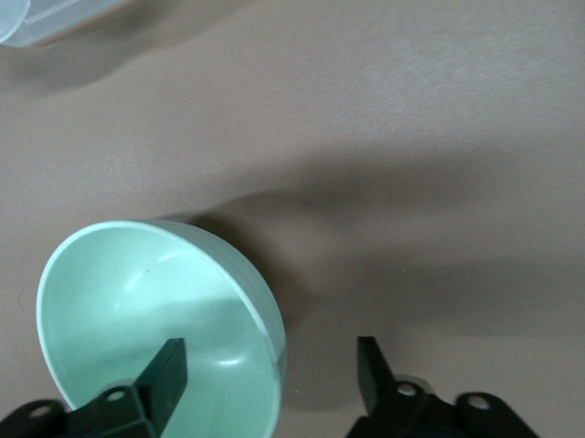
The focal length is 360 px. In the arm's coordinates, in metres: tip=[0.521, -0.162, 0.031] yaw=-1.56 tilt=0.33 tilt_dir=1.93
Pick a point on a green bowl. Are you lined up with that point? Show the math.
Green bowl: pixel (126, 286)
Spot straight below the gripper: (294, 313)
Error right in the image ≈ -0.103 m
Error up in the image ≈ 0.009 m
Image right, in the arm's axes = (cos(yaw), sin(yaw)) = (cos(-1.56), sin(-1.56)) = (0.011, -1.000)
Image up, in the arm's axes = (-sin(yaw), cos(yaw)) = (1.000, 0.011)
Move = error right * image right + error up * image up = -0.103 * (0.011, -1.000) + 0.009 * (1.000, 0.011) = (0.008, 0.103) m
Target = tip + move = (0.521, -0.162) + (0.008, 0.103) = (0.529, -0.059) m
Distance to move = sqrt(0.008^2 + 0.103^2) = 0.103 m
Lined up (within 0.02 m)? 0.103 >= 0.02, so no
